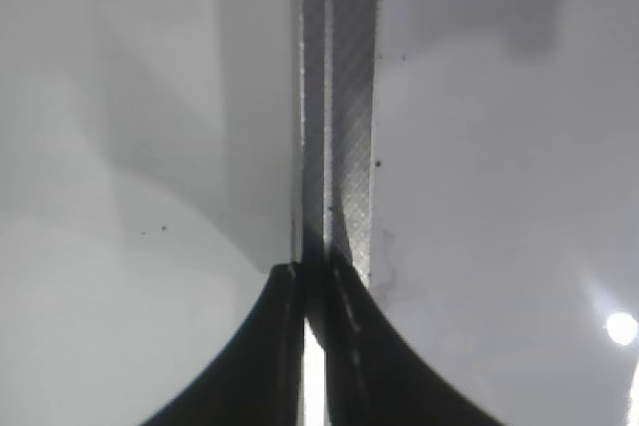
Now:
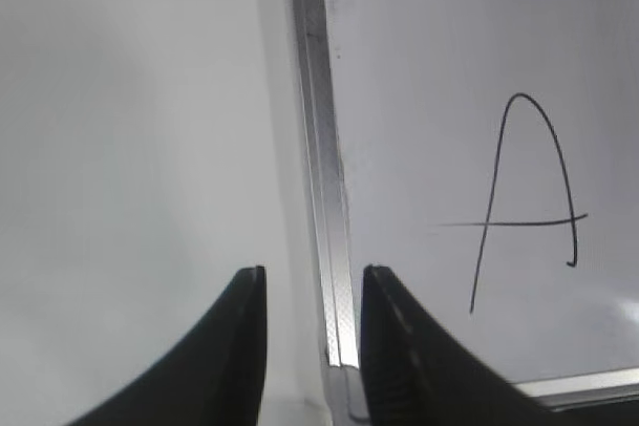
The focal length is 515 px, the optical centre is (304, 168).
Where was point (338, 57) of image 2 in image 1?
hidden
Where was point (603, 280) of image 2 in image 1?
out of view
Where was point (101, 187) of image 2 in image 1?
out of view
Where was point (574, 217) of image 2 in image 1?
out of view
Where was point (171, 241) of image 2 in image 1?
out of view
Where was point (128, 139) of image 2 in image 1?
out of view
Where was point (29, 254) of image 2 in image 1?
out of view
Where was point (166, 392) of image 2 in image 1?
on the gripper
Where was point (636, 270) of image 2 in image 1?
out of view
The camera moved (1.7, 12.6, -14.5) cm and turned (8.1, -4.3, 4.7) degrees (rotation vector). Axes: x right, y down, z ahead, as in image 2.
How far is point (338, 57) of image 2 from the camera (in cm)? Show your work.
Match in image 1: hidden, so can't triangulate
Estimated depth ≈ 27.9 cm
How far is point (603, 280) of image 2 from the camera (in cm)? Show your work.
Match in image 1: out of view, so can't triangulate
Estimated depth ≈ 30.9 cm
